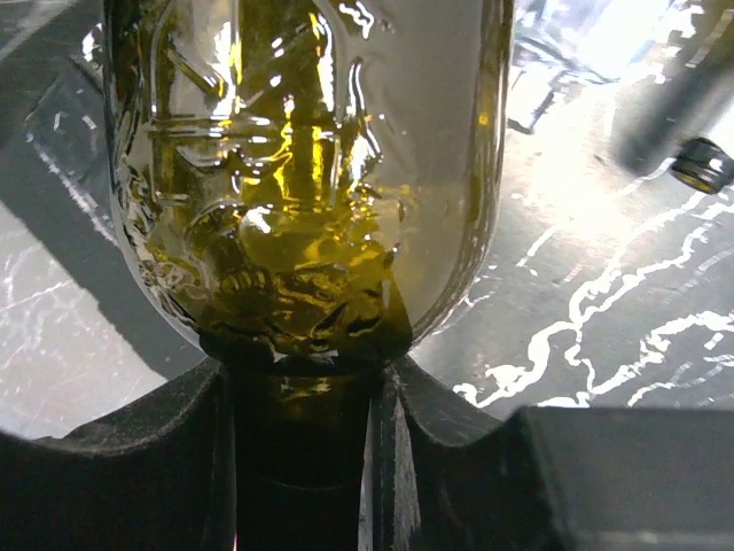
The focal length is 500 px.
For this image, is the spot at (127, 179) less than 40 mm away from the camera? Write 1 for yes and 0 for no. 0
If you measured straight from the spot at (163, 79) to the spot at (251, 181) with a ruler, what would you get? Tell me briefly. Around 23 mm, point to point.
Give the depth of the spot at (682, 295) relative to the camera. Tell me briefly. 314 mm.
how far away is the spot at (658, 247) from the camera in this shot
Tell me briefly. Around 309 mm.
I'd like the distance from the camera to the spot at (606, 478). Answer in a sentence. It's about 32 mm away.
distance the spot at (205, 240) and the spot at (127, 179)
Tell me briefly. Around 19 mm, point to point.
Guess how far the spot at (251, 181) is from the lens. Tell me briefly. Looks like 83 mm.
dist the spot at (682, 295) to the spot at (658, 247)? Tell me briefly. Just about 34 mm.
